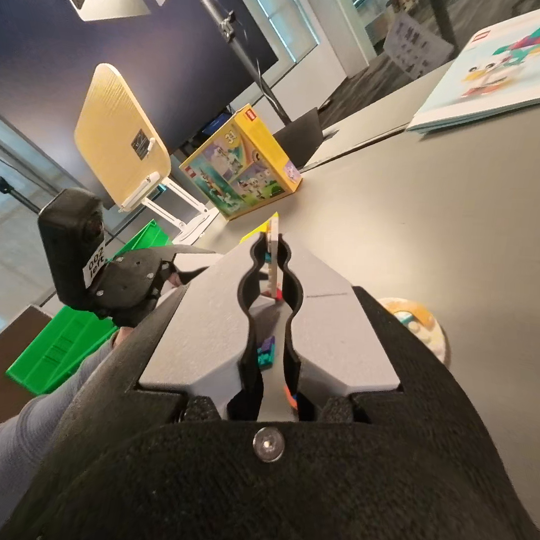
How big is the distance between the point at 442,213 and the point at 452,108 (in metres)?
0.143

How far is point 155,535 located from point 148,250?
10.04 inches

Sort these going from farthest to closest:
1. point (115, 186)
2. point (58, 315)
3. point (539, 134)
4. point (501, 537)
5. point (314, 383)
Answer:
point (115, 186) → point (58, 315) → point (539, 134) → point (314, 383) → point (501, 537)

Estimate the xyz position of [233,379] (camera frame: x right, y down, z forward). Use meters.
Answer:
(-0.009, 0.029, 0.071)

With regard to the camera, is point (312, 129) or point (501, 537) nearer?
point (501, 537)

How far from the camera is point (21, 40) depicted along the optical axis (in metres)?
1.202

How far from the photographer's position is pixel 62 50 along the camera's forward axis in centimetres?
128.5

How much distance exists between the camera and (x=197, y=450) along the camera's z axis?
5.1cm

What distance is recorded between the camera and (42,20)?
123.6cm

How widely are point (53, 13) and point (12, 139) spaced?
5.210 ft

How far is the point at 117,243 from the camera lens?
2765 millimetres

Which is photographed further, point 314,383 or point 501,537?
point 314,383

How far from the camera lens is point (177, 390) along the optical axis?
0.065m

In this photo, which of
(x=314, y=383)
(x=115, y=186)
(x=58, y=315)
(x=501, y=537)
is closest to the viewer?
(x=501, y=537)

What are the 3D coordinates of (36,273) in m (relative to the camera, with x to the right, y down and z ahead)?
(-2.113, 0.025, 2.440)

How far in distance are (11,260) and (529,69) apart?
3254 mm

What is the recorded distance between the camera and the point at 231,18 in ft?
2.002

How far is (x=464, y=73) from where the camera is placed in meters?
0.277

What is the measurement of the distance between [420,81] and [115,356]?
1.732 ft

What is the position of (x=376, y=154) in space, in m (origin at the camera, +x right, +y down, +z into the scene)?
(0.133, -0.145, 0.327)

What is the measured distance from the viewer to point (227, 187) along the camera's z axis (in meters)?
0.483

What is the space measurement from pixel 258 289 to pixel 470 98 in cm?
29.3

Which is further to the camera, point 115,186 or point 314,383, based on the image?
point 115,186
